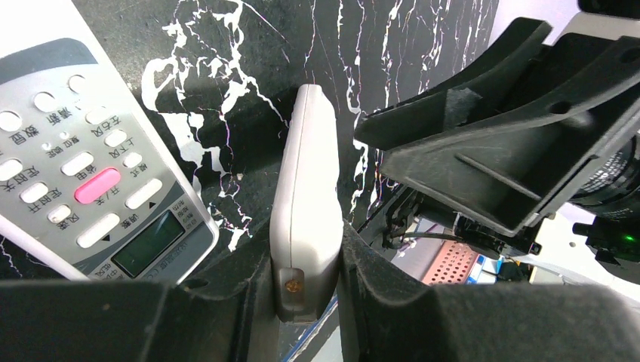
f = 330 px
foreground pick, pixel (617, 225) vs pixel (583, 36): Pixel (583, 36).
depth reading for pixel (325, 205): 9.7 centimetres.
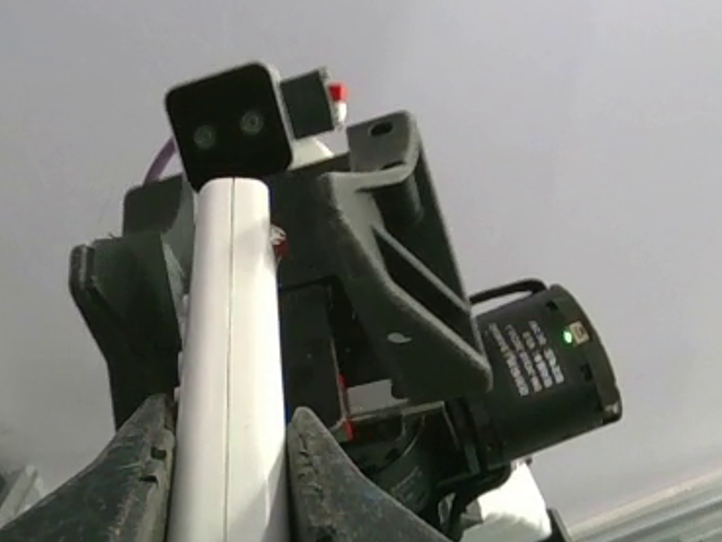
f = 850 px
foreground pick, pixel (501, 331) vs pixel (126, 153): Pixel (501, 331).
depth reading for pixel (308, 421): 13.2 centimetres.
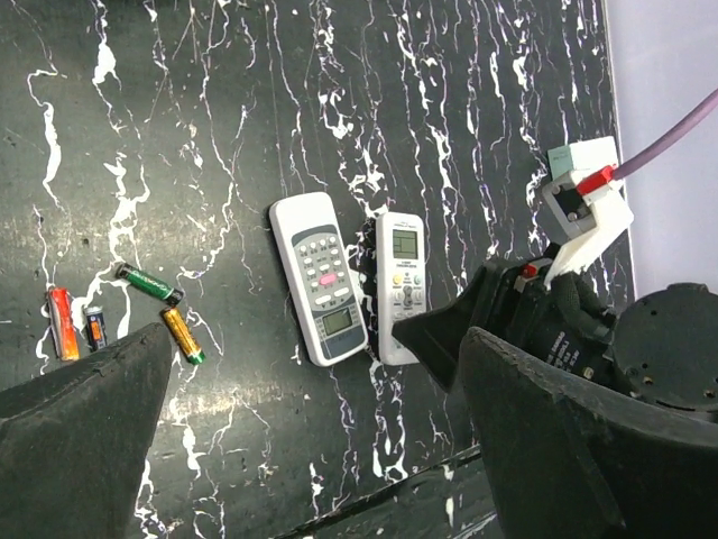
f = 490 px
foreground pick, pixel (15, 155) vs pixel (532, 93): Pixel (15, 155).
depth reading for pixel (548, 263): 33.0 centimetres.
